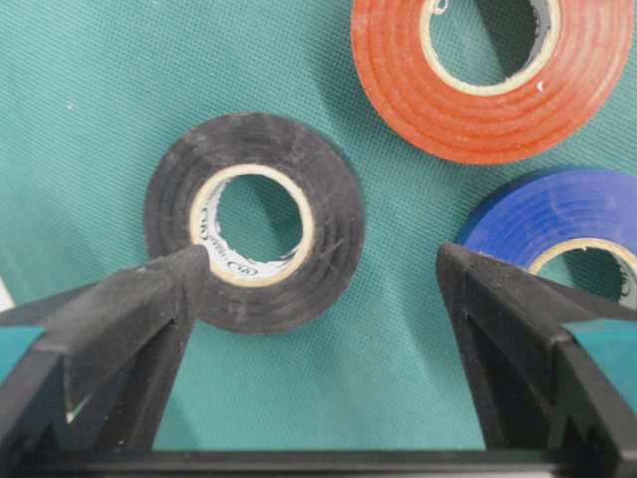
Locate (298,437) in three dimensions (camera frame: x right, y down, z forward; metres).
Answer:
(-0.004, 0.071, 0.221)

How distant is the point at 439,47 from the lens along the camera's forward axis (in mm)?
190

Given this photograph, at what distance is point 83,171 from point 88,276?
36mm

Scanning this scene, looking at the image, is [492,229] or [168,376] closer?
[168,376]

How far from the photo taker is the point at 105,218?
8.49 inches

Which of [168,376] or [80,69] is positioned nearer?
[168,376]

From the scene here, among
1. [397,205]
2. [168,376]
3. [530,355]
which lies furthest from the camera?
[397,205]

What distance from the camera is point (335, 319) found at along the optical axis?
211 mm

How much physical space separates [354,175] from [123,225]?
3.21 inches

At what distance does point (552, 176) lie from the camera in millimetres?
177

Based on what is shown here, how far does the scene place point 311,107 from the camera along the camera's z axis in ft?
0.655

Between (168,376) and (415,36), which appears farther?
(415,36)

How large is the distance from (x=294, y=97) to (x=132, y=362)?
10.1 cm

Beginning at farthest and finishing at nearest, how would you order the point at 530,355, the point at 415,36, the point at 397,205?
1. the point at 397,205
2. the point at 415,36
3. the point at 530,355

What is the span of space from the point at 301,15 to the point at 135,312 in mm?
117

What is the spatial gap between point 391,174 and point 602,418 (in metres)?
0.123

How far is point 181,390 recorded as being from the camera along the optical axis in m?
0.223

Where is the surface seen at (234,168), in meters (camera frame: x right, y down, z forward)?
(-0.022, -0.019, 0.189)

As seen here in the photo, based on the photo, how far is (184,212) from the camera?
7.63 inches

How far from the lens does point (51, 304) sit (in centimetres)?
11.3

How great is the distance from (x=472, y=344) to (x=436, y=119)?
69 mm

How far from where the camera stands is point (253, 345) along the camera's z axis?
0.217 meters

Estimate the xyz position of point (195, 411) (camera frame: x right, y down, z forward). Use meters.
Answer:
(-0.040, 0.063, 0.224)
